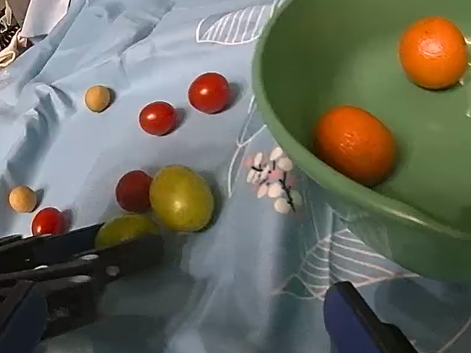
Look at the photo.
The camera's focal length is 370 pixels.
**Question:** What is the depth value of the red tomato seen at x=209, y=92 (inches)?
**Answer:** 10.5 in

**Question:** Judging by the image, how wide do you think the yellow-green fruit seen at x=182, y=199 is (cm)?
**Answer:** 4.2 cm

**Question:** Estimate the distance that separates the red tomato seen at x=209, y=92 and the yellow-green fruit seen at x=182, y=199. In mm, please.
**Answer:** 99 mm

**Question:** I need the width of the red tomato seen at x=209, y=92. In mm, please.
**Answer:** 32 mm

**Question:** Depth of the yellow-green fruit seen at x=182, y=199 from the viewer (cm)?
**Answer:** 20.4 cm

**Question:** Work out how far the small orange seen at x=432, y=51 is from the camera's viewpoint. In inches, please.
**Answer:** 6.7 in

